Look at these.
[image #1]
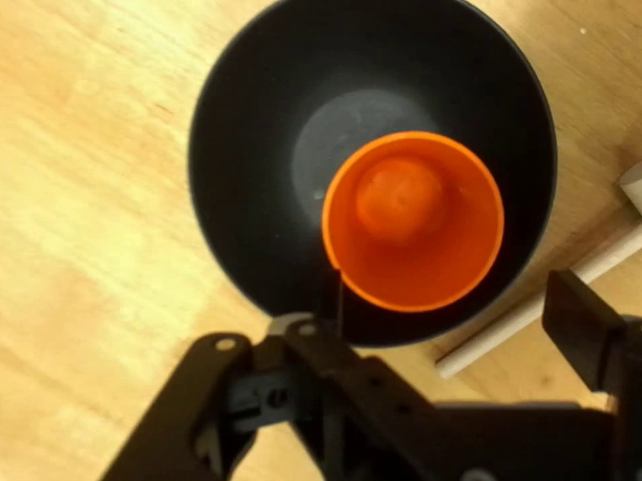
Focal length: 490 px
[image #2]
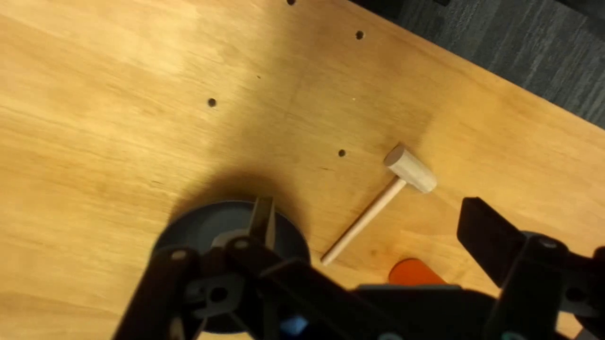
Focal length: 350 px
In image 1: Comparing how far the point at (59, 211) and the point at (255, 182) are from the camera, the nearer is the point at (255, 182).
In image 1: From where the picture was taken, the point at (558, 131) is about 27.8 cm away.
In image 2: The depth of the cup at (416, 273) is 45.5 cm.
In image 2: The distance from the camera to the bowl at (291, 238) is 38.7 cm.
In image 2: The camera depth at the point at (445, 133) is 42.1 cm.
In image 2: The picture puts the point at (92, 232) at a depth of 40.5 cm.
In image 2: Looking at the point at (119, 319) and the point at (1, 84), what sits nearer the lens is the point at (1, 84).
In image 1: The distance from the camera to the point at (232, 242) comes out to 23.8 cm.
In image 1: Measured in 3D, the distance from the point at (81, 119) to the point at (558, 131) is 28.4 cm.
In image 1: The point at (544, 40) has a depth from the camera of 26.8 cm.
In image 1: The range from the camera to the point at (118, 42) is 29.6 cm.
